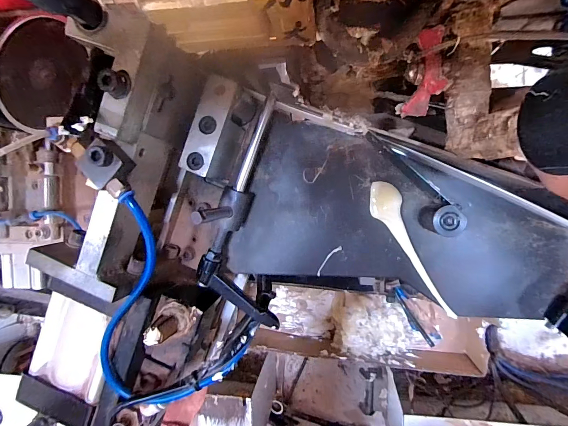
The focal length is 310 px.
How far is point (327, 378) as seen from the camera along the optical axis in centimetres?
62.5

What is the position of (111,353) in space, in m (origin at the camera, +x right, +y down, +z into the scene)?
(-0.142, 0.115, 0.256)

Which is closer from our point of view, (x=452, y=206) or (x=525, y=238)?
(x=452, y=206)

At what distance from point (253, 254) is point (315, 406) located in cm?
47.9

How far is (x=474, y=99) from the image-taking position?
7.16 inches

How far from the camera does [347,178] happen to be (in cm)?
29.2

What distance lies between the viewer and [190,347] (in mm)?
270

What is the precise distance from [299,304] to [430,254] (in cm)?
34.8

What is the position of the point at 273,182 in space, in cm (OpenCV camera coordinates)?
(-1.0, -2.9, 30.4)

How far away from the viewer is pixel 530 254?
0.895ft

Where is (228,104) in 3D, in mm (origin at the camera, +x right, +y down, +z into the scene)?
(-44, -85, 246)

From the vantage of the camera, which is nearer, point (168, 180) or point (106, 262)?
point (106, 262)

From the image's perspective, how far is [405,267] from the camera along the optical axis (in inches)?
11.36

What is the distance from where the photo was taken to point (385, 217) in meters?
0.29

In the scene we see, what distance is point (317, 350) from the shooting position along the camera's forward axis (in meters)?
0.55

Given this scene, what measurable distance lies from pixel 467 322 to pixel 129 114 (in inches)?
24.03

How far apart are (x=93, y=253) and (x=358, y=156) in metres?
0.23

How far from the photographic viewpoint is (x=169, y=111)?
0.757 feet

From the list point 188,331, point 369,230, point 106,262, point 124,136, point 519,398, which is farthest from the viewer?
point 519,398

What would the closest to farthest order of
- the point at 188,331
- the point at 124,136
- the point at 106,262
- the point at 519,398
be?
the point at 124,136 < the point at 106,262 < the point at 188,331 < the point at 519,398

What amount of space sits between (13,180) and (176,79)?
0.34 m

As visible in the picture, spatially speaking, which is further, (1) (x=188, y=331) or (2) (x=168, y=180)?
(2) (x=168, y=180)

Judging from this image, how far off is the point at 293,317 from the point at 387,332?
0.17 meters
